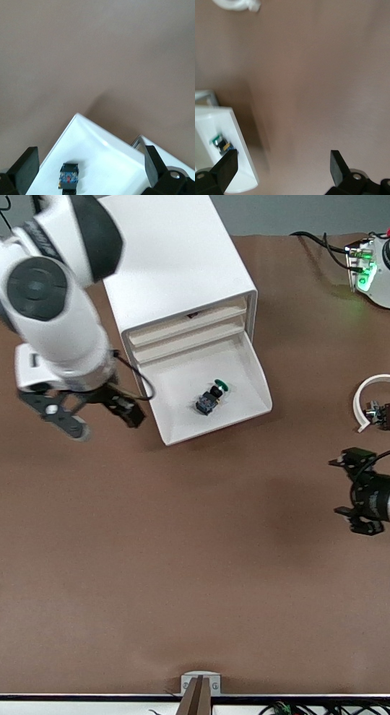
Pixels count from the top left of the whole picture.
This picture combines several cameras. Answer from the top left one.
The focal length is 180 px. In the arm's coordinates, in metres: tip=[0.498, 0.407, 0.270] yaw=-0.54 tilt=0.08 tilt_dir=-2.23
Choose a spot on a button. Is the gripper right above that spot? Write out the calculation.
Button: pixel (69, 176)
Where the gripper would land: (98, 85)
Error right in the image ≈ -0.059 m
Error up in the image ≈ -0.161 m
Image right, in the arm's axes = (cos(yaw), sin(yaw)) = (cos(-0.54), sin(-0.54)) = (0.858, -0.514)
Image up, in the arm's axes = (-sin(yaw), cos(yaw)) = (0.514, 0.858)
Move = error right × image right + error up × image up = -0.059 × (0.858, -0.514) + (-0.161) × (0.514, 0.858) = (-0.133, -0.108) m
New position = tip + move = (0.498, 0.407) + (-0.133, -0.108) = (0.365, 0.299) m
Length of the move = √((-0.133)² + (-0.108)²) = 0.171 m
Lined up (within 0.02 m)? 0.171 ≥ 0.02, so no
